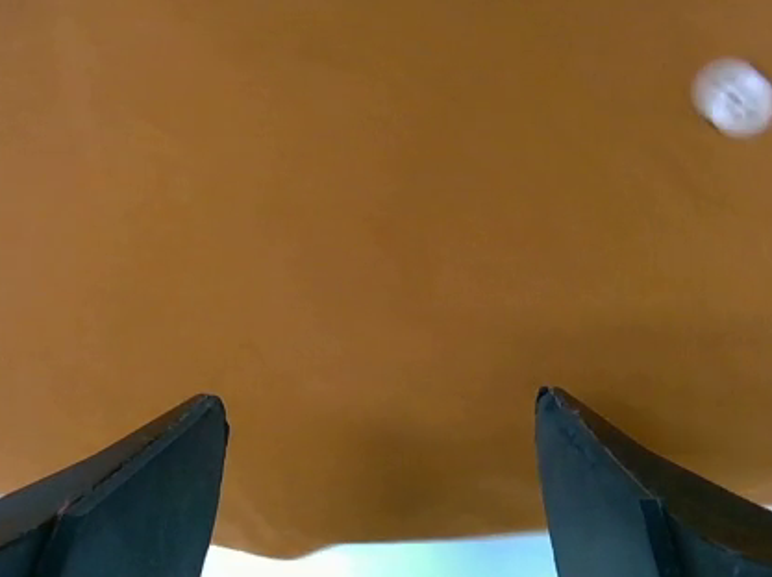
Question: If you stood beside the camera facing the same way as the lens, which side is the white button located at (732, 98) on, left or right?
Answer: Right

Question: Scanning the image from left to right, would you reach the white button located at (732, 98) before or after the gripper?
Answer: After

